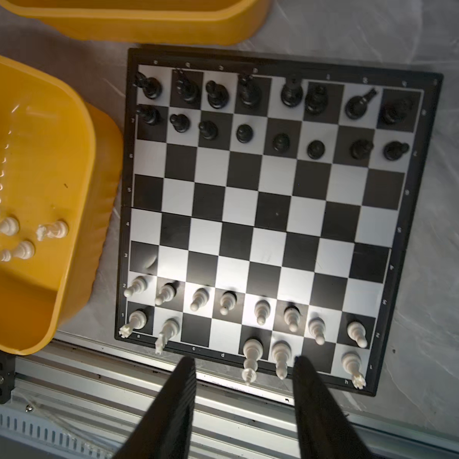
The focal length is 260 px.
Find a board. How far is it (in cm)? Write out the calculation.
Location: (287, 228)
Endpoints: (223, 362), (287, 56)
Span in pixels = √((287 − 223)² + (362 − 56)²) = 313 px
Actual span ≈ 28.6 cm
Distance from the camera = focal length × actual span ÷ span in pixels = 260 × 28.6 ÷ 313 = 23.8 cm
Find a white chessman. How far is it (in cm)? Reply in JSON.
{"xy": [136, 321], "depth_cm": 27.2}
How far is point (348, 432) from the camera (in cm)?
6.1
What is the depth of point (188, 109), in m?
0.245
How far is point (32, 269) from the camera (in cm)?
31.0
